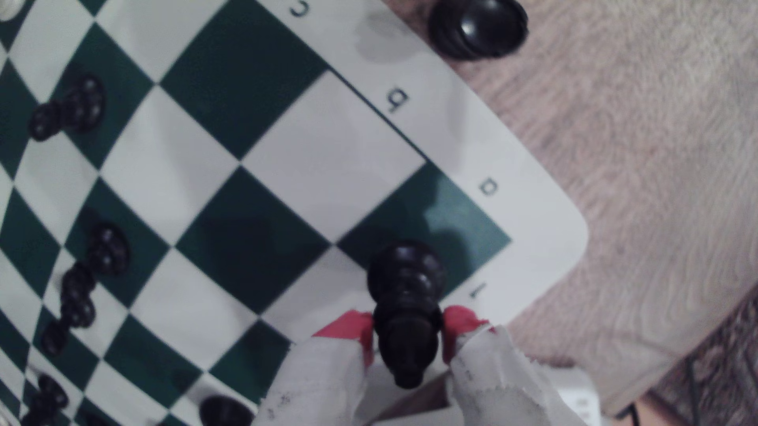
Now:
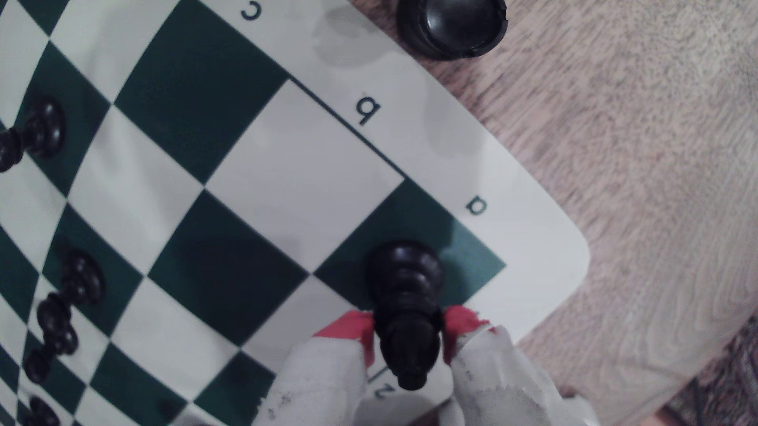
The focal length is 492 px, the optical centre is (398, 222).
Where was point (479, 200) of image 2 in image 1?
[491, 182]
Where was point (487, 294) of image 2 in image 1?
[494, 267]
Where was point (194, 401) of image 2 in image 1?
[210, 371]
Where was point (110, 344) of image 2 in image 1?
[129, 316]
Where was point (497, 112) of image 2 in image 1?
[510, 107]
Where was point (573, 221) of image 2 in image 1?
[573, 202]
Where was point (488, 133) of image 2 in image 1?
[502, 124]
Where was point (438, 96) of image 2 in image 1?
[460, 90]
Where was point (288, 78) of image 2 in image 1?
[327, 69]
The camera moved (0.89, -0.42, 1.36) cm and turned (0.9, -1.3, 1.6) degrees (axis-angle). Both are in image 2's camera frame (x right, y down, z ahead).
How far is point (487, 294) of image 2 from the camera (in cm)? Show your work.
In image 1: (494, 267)
Lens distortion: small
With the camera's turn undone = (494, 267) rotated by (-0.9, 1.3, -1.6) degrees = (507, 272)
Shift in y = 272 - 294 = -22 px
Pixels from centre = 272 - 222 = 50 px
Depth = (focal length * move down - pixels from centre * move ahead) / shift = (492 * (-0.42) - 50 * 1.36) / (-22) = (-206.64 - 68) / (-22) = -274.64 / (-22) = 12.5 cm
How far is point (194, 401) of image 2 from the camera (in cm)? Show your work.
In image 1: (210, 371)
Lens distortion: too large to triangulate
Depth ≈ 14.7 cm
